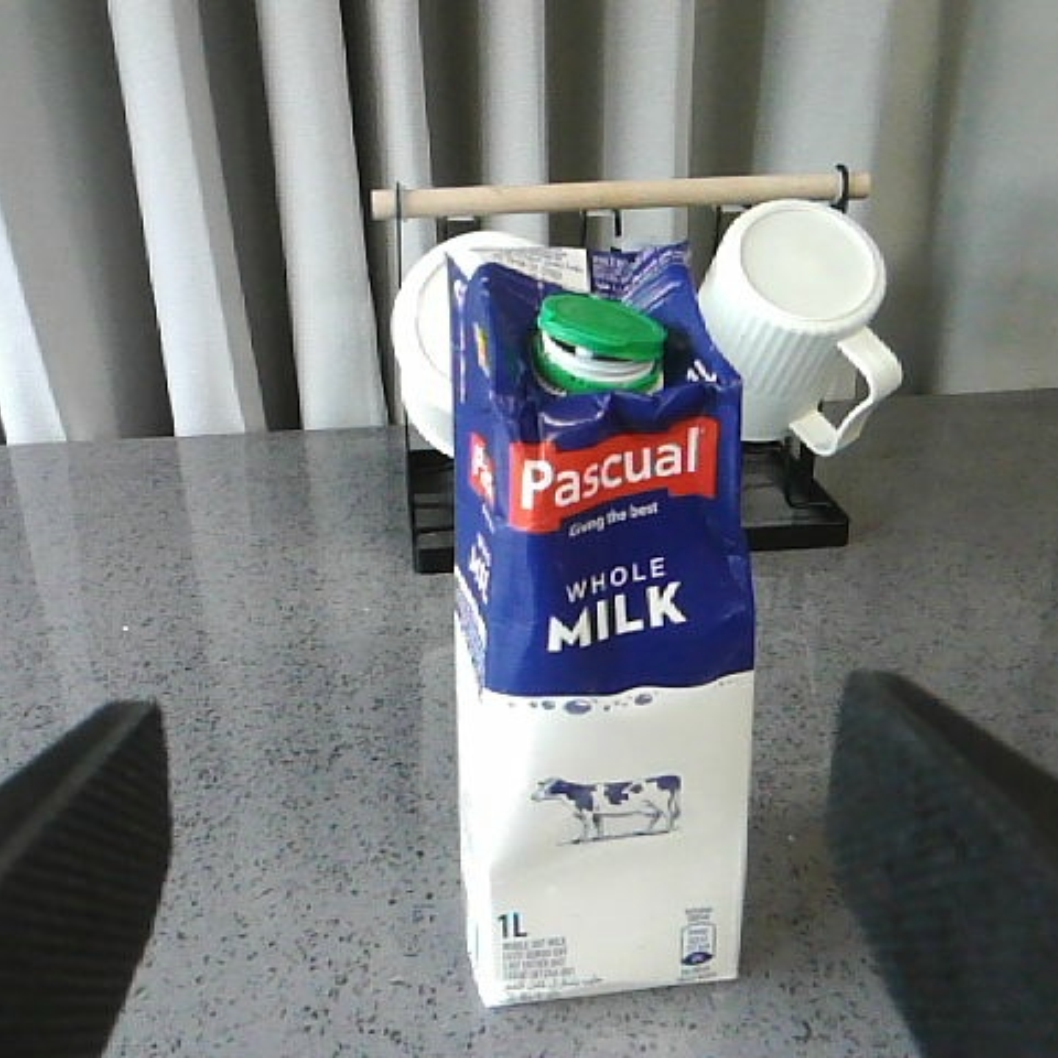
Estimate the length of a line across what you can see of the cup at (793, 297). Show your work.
Real size ≈ 12.3 cm
Edges: (777, 201), (820, 455)
Size in pixels = √((820 − 777)² + (455 − 201)²) = 258 px
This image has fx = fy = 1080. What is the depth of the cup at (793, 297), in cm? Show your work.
Distance from the camera = focal length × real size ÷ size in pixels = 1080 × 12.3 ÷ 258 = 51.5 cm
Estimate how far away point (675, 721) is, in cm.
26.6
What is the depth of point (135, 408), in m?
0.730
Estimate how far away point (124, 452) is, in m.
0.685
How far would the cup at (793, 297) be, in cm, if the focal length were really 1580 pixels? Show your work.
Distance from the camera = focal length × real size ÷ size in pixels = 1580 × 12.3 ÷ 258 = 75.3 cm
